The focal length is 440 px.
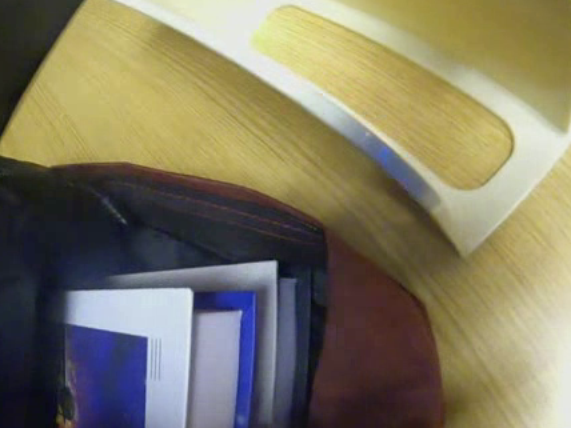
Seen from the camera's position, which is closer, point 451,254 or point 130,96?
point 451,254

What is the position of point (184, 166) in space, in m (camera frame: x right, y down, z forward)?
(-0.066, -0.037, 0.285)

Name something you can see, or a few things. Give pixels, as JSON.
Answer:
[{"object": "bag", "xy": [378, 395]}]

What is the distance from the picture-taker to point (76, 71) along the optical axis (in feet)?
1.18

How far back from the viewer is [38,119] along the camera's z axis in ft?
1.24

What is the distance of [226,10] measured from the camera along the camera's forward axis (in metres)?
0.25

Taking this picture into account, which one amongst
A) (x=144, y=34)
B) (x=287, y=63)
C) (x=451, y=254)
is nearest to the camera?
(x=451, y=254)

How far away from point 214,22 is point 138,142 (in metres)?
0.12

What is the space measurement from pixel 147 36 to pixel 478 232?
0.957 feet

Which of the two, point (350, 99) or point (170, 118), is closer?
point (350, 99)

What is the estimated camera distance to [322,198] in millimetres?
243

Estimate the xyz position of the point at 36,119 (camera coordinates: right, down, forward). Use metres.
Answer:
(-0.243, -0.122, 0.380)

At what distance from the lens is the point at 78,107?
34.6 cm

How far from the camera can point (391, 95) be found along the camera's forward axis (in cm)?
22.7

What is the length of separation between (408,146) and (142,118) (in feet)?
0.65

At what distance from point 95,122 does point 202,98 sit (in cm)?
10.9

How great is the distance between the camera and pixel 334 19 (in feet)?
0.81

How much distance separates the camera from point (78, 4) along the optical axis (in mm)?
383
